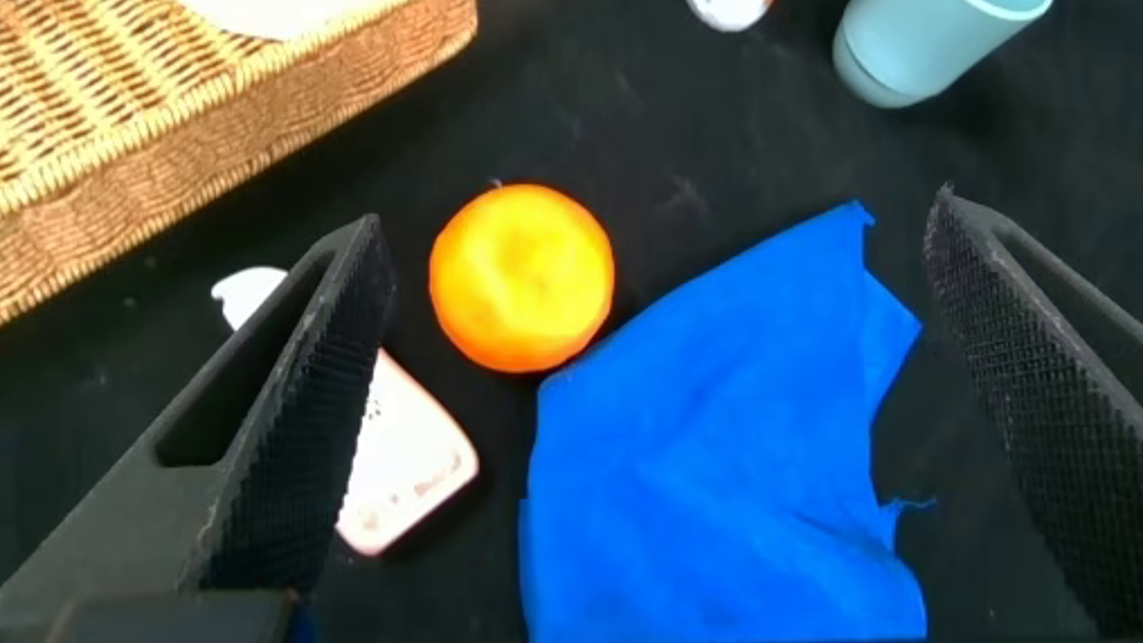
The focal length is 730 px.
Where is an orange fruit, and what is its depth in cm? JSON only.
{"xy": [518, 282], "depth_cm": 27.1}
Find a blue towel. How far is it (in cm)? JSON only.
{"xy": [709, 527], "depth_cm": 27.4}
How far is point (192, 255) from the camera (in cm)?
29.0
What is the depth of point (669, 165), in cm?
37.0
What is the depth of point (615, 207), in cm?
35.2
